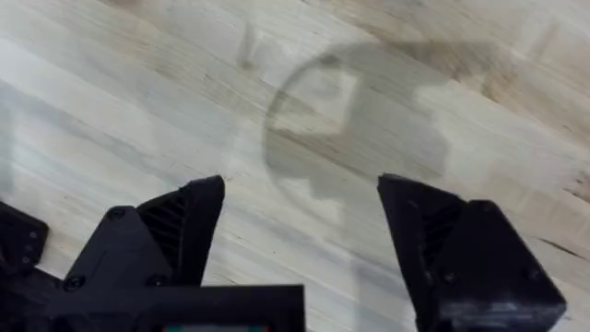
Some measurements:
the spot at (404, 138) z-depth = 365 mm.
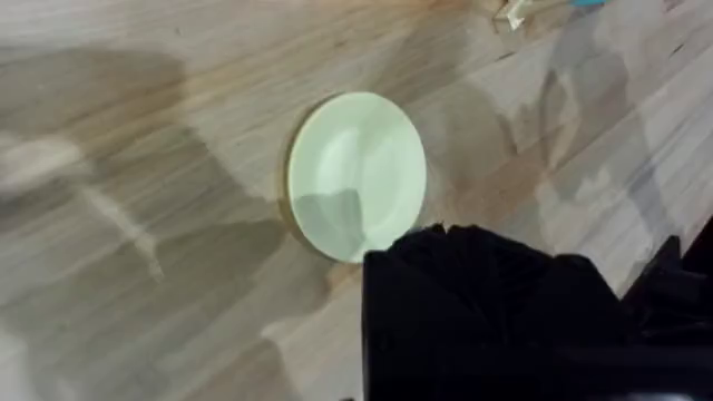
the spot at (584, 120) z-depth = 454 mm.
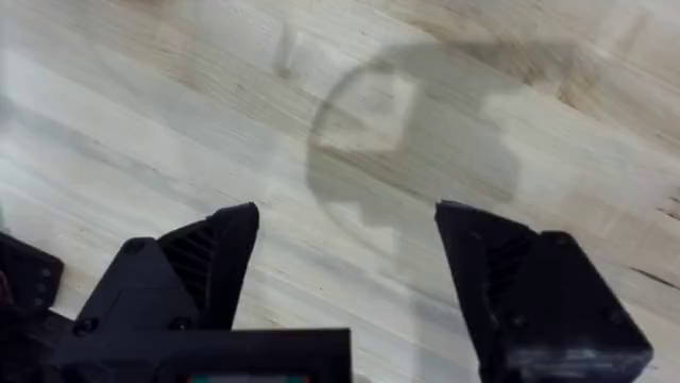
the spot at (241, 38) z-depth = 353 mm.
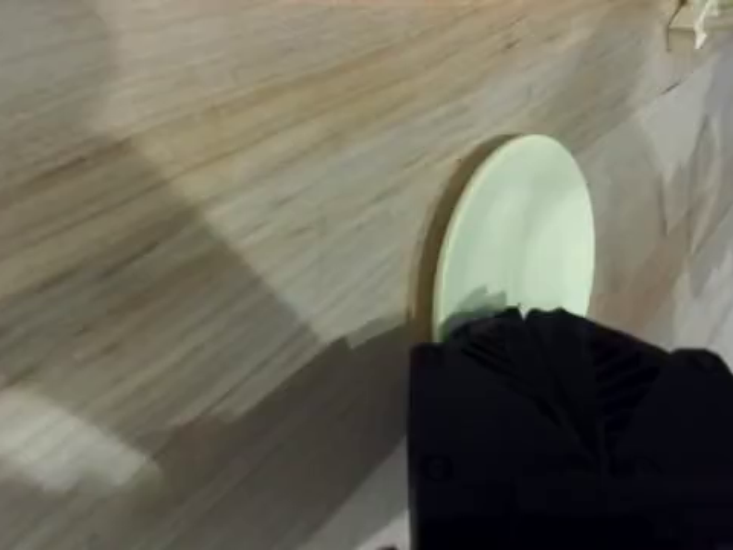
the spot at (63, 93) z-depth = 103 mm.
